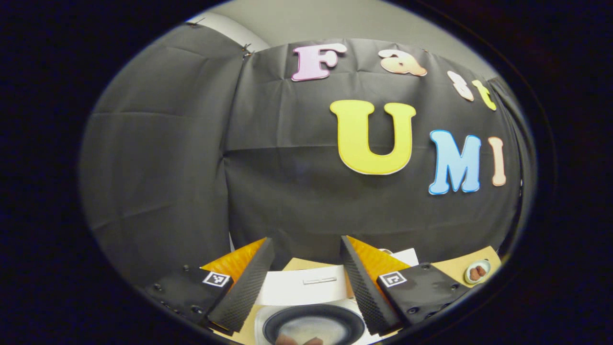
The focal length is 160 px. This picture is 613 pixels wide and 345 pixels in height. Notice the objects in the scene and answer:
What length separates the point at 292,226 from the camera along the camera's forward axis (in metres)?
0.606

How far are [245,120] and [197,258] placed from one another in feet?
2.542

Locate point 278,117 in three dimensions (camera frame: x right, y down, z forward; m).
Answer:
(-0.125, -0.284, 0.628)

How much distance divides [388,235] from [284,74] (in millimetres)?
979

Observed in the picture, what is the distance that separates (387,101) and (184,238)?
1027mm

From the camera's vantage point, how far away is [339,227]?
562mm

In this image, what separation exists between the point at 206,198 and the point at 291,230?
412 mm

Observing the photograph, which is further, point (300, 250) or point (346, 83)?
point (300, 250)

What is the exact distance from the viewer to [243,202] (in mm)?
642

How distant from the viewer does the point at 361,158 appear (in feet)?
1.743

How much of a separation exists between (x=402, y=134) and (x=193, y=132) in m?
0.846

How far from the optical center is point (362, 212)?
1.783ft

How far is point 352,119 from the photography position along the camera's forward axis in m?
0.526

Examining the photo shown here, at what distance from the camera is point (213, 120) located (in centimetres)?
60.2

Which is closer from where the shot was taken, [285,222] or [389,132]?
[389,132]

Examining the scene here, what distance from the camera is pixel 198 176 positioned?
1.756ft

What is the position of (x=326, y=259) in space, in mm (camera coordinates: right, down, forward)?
(87, 428, 576)

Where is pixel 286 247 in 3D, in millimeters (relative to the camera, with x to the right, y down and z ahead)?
(-91, 375, 619)

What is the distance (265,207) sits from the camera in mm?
627

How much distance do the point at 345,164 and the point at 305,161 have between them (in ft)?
0.507
